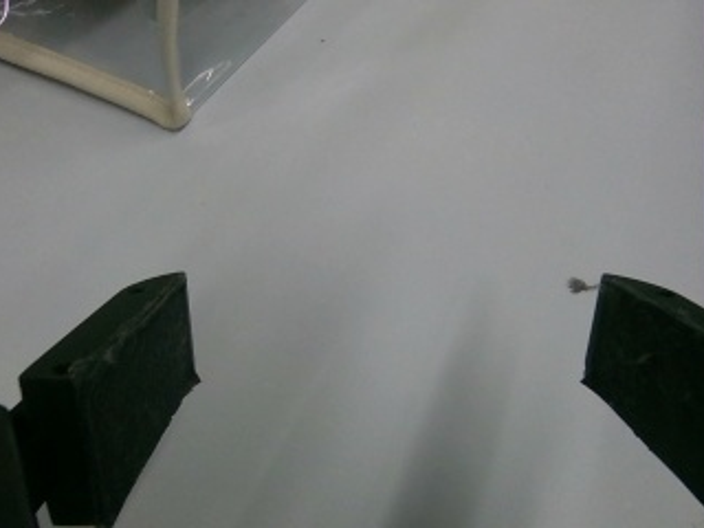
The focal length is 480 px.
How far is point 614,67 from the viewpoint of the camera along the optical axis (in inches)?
9.96

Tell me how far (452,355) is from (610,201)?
0.341 feet

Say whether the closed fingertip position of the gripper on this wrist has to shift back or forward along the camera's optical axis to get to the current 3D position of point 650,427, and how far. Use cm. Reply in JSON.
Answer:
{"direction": "back", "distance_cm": 4.0}

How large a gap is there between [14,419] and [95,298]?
0.096 meters

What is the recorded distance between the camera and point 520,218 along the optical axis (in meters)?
0.190

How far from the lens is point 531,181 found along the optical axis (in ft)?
0.659

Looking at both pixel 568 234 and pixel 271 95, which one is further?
pixel 271 95

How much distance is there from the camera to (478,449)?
140 millimetres

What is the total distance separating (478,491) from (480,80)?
0.612ft

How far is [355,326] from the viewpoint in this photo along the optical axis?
15.7cm

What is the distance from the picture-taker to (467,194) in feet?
0.634

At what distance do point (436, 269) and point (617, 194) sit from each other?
0.303 ft

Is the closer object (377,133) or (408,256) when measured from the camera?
(408,256)

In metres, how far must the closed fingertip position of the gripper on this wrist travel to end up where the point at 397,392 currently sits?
0.046

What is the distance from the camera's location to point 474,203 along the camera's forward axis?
191 millimetres

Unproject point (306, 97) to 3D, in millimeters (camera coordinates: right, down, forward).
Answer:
(-20, -75, 214)

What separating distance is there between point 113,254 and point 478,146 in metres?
0.152

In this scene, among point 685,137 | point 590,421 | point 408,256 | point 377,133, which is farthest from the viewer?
point 685,137

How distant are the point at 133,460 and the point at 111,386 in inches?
0.58

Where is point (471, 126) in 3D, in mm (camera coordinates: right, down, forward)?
(54, -62, 216)

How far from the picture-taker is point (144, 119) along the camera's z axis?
7.73 inches

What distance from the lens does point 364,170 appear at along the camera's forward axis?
0.194 meters

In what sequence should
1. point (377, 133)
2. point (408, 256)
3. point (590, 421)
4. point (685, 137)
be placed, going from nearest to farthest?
1. point (590, 421)
2. point (408, 256)
3. point (377, 133)
4. point (685, 137)

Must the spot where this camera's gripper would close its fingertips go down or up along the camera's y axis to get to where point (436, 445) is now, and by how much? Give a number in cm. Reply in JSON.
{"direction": "down", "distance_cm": 4.5}

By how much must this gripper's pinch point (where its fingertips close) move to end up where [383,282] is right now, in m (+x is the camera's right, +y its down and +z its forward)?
(0.003, -0.001, 0.054)

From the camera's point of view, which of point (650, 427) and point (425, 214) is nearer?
point (650, 427)

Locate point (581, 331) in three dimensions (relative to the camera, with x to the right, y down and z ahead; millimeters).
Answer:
(79, 23, 165)
